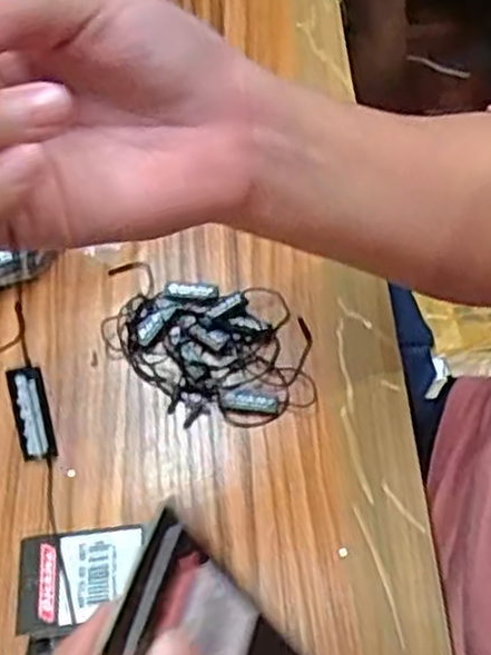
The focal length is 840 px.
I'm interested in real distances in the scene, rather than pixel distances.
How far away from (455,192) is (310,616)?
18.0 centimetres

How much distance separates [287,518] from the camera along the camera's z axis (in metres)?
0.373

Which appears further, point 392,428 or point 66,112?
point 392,428

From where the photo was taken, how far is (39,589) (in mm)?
336

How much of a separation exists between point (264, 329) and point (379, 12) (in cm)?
99.1

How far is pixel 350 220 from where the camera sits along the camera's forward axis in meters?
0.292

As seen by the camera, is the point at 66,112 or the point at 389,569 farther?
the point at 389,569

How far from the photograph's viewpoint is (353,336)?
421 millimetres

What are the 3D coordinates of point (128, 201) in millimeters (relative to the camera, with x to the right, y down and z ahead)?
(-33, -36, 237)

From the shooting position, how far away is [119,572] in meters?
0.335

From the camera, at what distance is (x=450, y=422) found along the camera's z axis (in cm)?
48.3

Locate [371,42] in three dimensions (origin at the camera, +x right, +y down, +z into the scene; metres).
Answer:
(0.199, -0.451, 1.304)

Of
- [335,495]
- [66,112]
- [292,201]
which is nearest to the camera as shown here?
[66,112]

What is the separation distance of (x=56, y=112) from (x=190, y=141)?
5.1cm

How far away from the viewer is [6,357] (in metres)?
0.421

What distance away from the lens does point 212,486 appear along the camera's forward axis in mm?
382

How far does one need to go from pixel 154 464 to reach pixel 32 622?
8.7 cm

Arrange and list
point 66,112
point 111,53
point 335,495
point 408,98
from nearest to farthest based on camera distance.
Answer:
point 66,112 → point 111,53 → point 335,495 → point 408,98

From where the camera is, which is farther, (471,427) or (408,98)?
(408,98)

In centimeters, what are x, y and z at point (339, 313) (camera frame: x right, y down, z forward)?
(4.8, -0.8, 43.0)

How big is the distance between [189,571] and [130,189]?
109mm

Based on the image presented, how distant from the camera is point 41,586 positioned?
1.105 feet

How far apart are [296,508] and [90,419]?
106 millimetres
